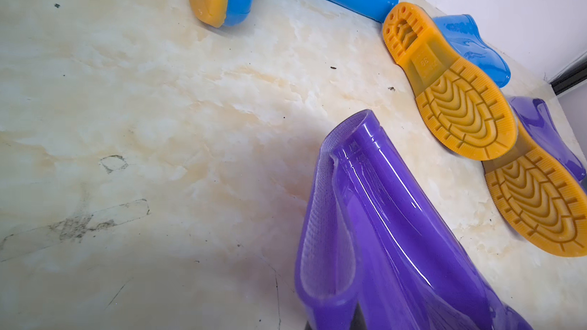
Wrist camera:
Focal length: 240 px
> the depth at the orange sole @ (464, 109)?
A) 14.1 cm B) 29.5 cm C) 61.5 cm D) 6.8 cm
B)
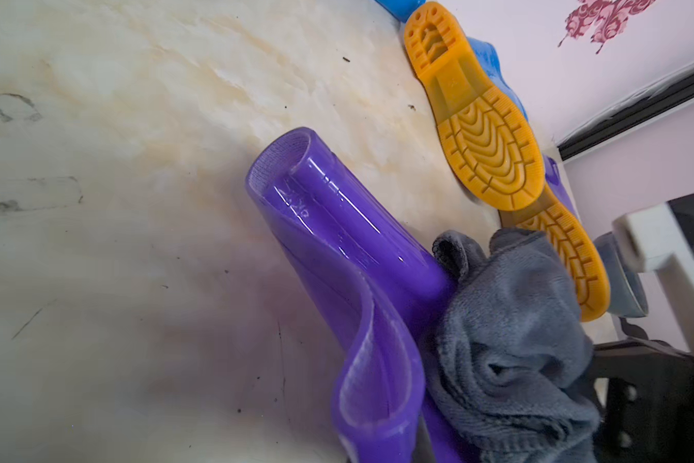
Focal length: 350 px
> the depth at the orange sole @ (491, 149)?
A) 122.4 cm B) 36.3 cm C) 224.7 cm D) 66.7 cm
B)
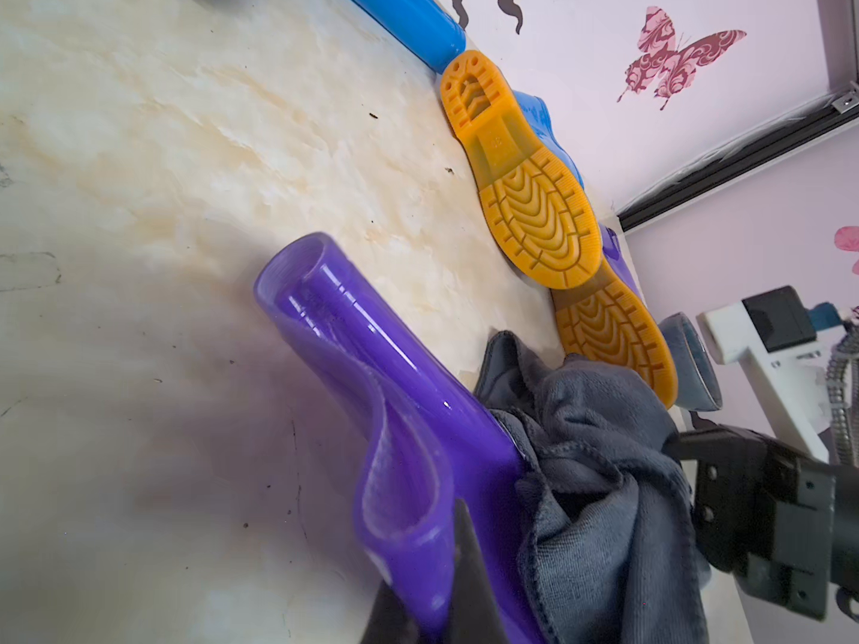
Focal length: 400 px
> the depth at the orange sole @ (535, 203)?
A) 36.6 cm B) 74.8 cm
A)
